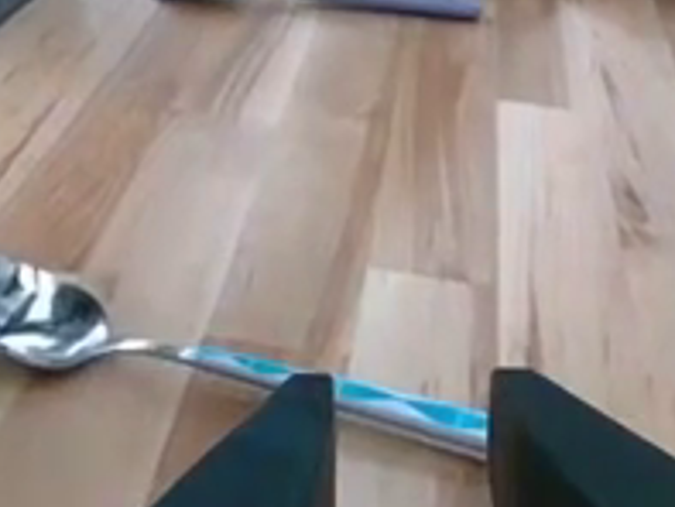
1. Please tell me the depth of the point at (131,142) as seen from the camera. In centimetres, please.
41.9
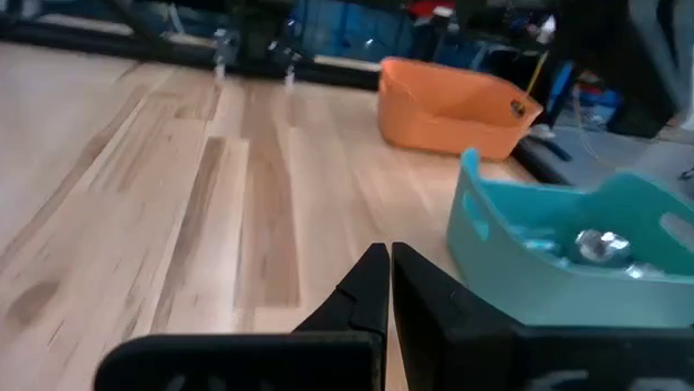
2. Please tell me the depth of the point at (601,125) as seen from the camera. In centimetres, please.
362.9
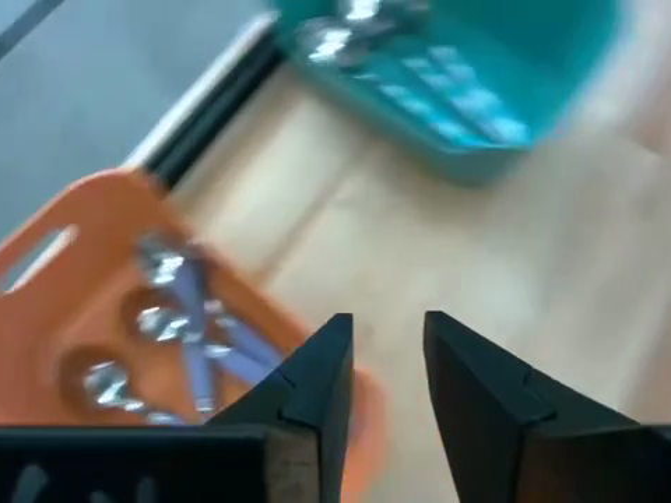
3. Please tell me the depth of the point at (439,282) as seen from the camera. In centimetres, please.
29.2
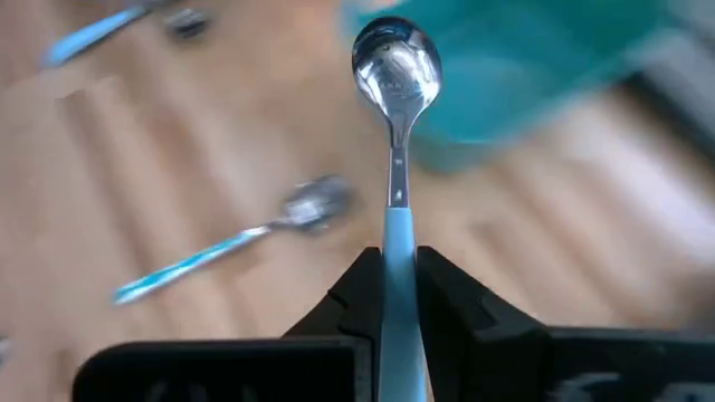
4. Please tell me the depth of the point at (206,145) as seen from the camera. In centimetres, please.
29.7
